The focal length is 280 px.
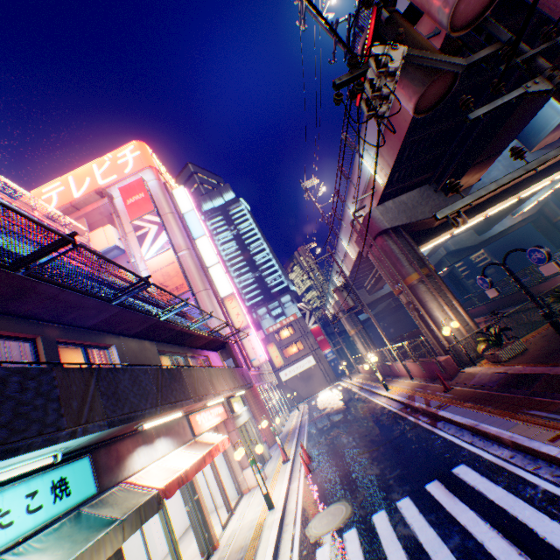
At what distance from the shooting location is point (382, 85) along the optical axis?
375 centimetres

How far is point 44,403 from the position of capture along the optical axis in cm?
422

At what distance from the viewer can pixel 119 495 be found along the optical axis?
571cm

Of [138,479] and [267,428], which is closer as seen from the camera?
[138,479]

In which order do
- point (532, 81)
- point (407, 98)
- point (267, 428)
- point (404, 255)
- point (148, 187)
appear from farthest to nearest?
point (148, 187)
point (267, 428)
point (404, 255)
point (407, 98)
point (532, 81)

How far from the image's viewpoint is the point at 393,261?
611 inches

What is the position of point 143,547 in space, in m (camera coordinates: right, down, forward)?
(-5.11, 10.03, 10.51)

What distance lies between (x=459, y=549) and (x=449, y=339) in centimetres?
1112

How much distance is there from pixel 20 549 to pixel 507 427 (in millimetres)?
9632

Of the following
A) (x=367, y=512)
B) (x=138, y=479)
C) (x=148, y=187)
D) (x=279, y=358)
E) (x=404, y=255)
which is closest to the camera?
(x=138, y=479)

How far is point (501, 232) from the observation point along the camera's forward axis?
3834 centimetres

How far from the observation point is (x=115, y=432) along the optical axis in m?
6.10

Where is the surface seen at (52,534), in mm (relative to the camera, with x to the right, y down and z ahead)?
(-3542, 3950, 4352)

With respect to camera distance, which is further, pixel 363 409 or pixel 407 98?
pixel 363 409

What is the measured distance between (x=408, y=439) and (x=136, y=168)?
32717 millimetres

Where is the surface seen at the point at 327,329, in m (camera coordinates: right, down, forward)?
(10.42, 10.80, 61.16)

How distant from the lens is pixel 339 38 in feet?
11.0

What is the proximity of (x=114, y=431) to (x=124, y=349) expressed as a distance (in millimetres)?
3872

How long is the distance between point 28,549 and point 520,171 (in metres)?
8.16

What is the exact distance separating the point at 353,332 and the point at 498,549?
3223 centimetres

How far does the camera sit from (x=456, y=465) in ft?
22.6

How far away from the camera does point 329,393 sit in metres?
34.6
